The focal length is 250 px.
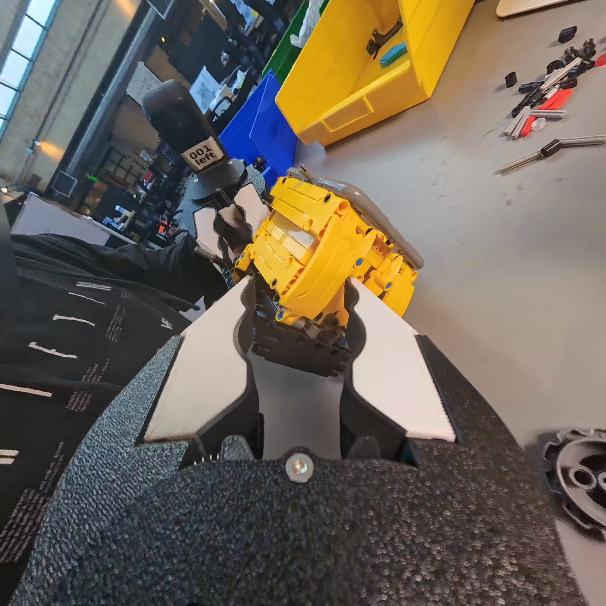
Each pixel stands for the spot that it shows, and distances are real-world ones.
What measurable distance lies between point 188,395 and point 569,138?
271 mm

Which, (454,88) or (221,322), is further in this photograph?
(454,88)

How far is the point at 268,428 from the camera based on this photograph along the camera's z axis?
24.8cm

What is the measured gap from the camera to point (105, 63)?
4601mm

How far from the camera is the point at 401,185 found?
266 millimetres

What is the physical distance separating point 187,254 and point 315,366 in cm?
32.4

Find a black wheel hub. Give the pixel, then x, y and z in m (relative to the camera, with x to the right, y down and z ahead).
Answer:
(583, 482), at (0.116, 0.074, 0.105)

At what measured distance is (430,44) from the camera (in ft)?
0.87

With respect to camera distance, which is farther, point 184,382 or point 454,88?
point 454,88

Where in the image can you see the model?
(314,249)

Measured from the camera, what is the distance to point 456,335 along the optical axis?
168 millimetres

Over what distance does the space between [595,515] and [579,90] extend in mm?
260

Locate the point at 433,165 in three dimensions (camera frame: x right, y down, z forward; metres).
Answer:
(0.126, -0.134, 0.246)

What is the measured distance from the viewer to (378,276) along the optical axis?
16.0 cm

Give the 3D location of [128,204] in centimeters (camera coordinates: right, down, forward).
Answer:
(-303.7, -171.5, 441.9)

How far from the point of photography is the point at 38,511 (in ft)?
0.59

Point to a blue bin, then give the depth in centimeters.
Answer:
[262,131], 42.9 centimeters

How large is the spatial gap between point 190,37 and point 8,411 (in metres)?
6.62

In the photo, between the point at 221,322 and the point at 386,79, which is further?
the point at 386,79

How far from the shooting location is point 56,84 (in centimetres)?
440.4
